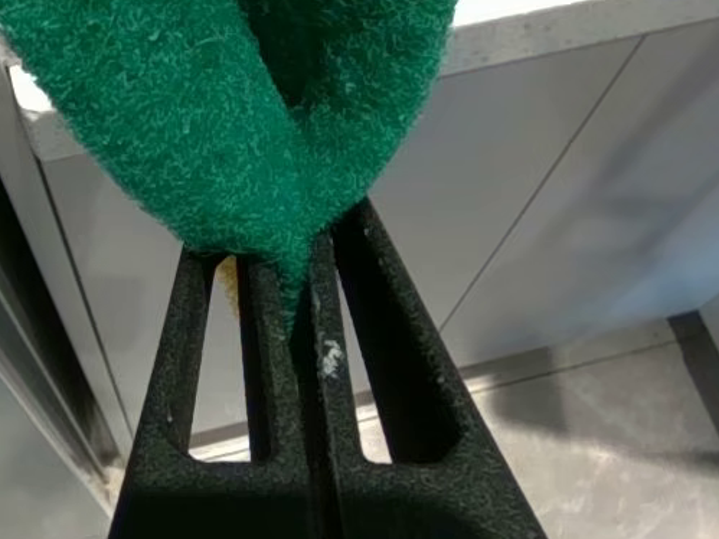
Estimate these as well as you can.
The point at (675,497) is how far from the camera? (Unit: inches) 47.0 in
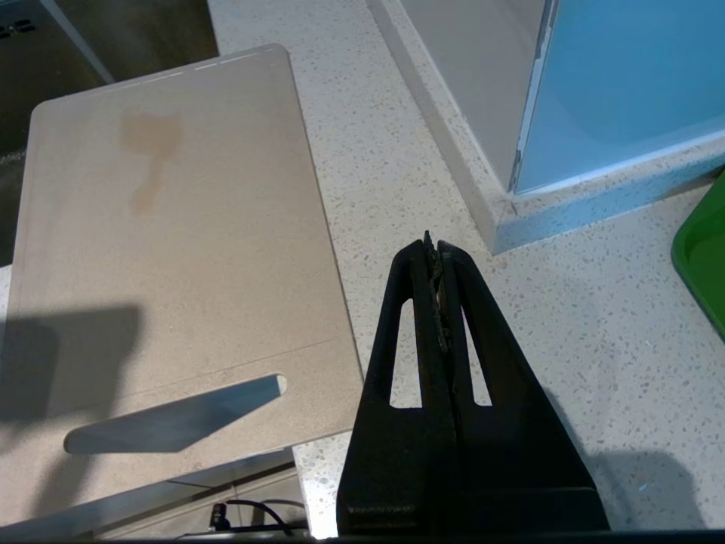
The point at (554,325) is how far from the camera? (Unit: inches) 12.6 in
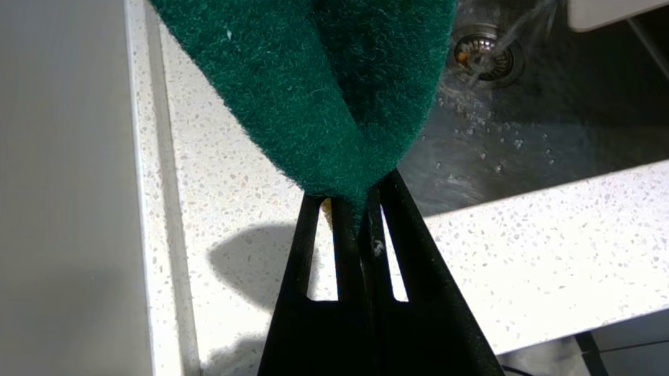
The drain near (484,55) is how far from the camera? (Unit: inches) 27.6 in
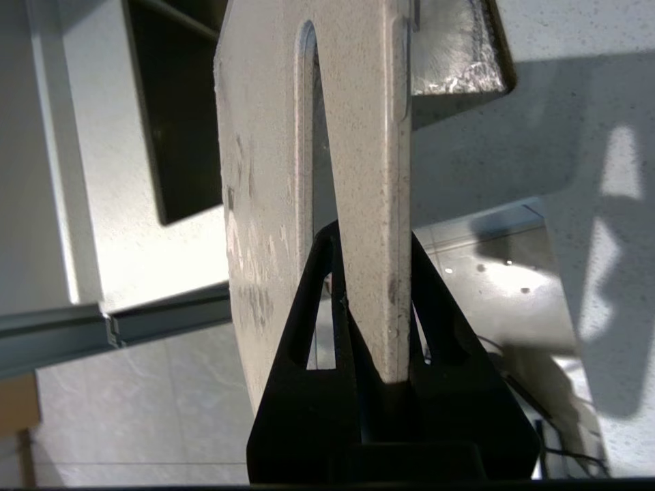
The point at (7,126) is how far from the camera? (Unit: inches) 26.4 in
